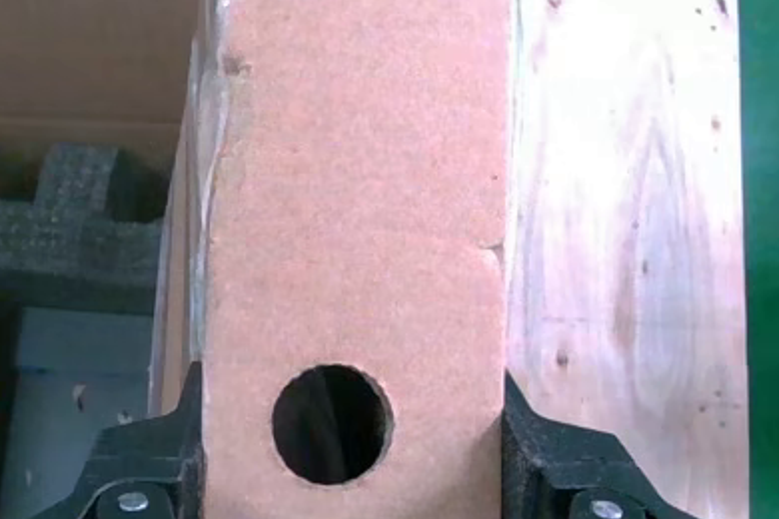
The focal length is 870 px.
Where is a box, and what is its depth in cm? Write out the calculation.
Location: (356, 246)
Endpoints: (206, 333), (504, 339)
Span in the image = sqrt((504 - 206)**2 + (339 - 333)**2) = 298 px
Physical span ~ 4.8 cm
Depth = focal length * physical span / span in the image = 870 * 4.8 / 298 = 14.0 cm
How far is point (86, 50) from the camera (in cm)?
43.2
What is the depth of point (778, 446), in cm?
116.8
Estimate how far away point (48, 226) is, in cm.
49.6
